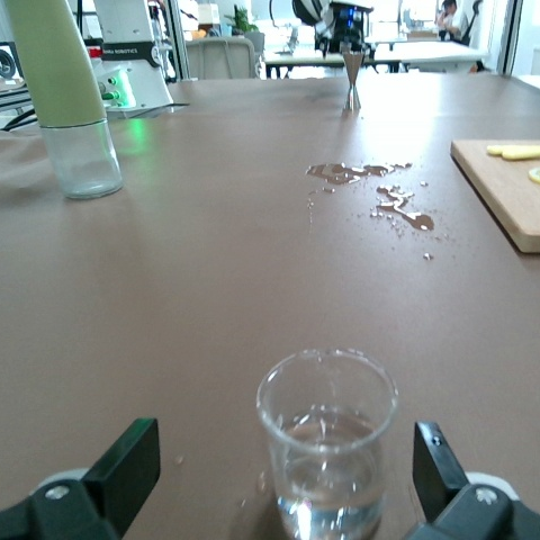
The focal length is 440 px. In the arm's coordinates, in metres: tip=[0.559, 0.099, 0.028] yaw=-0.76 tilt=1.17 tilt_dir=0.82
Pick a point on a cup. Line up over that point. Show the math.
Cup: at (327, 444)
Going straight down, the gripper lands at: (296, 484)
Error right in the picture ~ 0.014 m
Error up in the picture ~ 0.020 m
Picture right, in the arm's axes = (cos(yaw), sin(yaw)) = (cos(-0.76), sin(-0.76)) = (0.725, -0.689)
Picture up, in the arm's axes = (-sin(yaw), cos(yaw)) = (0.689, 0.725)
Move = error right * picture right + error up * picture up = 0.014 * (0.725, -0.689) + 0.020 * (0.689, 0.725) = (0.024, 0.005) m
Target = tip + move = (0.559, 0.099) + (0.024, 0.005) = (0.583, 0.104) m
Length of the move = sqrt(0.024**2 + 0.005**2) = 0.025 m
Lined up already (within 0.02 m)? 0.025 >= 0.02, so no
